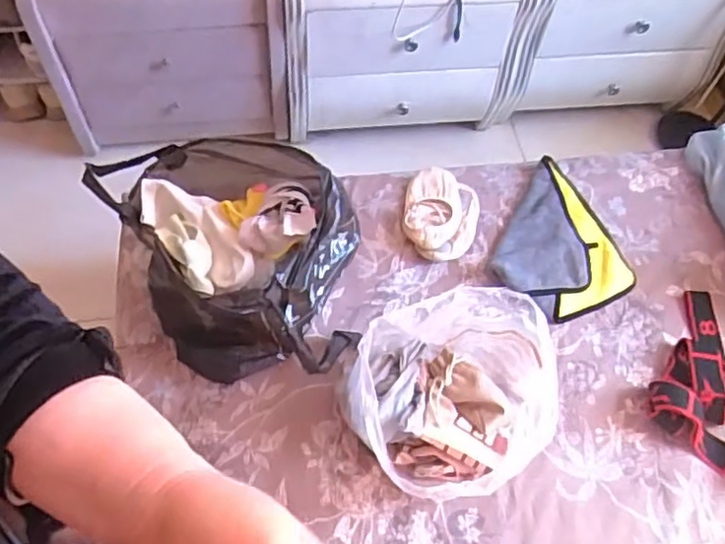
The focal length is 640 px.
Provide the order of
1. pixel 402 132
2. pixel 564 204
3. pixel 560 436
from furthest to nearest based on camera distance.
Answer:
pixel 402 132 > pixel 564 204 > pixel 560 436

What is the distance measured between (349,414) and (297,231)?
22.1cm

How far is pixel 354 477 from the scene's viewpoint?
0.786 m

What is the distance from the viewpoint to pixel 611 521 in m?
0.788

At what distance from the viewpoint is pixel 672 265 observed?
3.241 feet

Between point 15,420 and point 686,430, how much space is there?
2.644ft

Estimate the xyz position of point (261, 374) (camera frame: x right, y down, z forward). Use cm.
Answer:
(-13.3, 13.4, 84.7)

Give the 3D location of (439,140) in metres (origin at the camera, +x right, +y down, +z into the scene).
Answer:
(0.197, -0.335, 1.644)

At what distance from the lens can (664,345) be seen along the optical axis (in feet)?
2.986

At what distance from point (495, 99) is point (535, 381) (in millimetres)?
857

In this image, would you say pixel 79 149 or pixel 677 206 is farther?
pixel 79 149

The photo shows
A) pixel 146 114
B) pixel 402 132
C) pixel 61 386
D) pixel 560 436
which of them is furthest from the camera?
pixel 402 132

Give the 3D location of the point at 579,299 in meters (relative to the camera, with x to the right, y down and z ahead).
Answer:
(0.313, 0.039, 0.933)

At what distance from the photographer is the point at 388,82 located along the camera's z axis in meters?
1.409

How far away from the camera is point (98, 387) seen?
0.952 ft

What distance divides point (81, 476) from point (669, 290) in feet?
2.946

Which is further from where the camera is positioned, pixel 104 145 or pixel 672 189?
pixel 104 145

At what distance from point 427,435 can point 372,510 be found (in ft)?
0.383

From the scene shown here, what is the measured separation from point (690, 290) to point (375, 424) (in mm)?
606

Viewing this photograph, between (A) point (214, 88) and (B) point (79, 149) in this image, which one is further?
(B) point (79, 149)

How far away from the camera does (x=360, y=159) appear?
5.501ft

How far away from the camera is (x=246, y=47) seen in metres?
1.291

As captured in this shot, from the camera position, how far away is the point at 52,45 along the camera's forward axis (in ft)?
4.135
